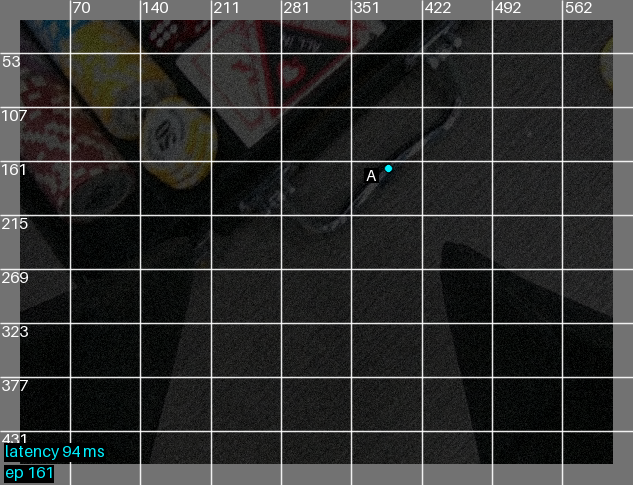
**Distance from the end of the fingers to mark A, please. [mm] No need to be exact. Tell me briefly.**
105 mm away.

